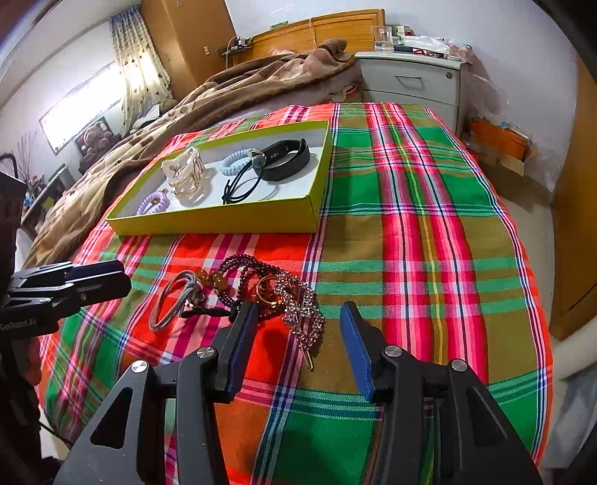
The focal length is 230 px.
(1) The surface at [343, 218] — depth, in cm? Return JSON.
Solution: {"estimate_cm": 17.6}
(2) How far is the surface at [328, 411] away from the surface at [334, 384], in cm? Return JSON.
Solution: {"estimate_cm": 1.5}
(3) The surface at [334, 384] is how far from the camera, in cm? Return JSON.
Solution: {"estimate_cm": 10.4}
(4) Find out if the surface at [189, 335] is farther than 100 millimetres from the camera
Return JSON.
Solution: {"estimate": true}
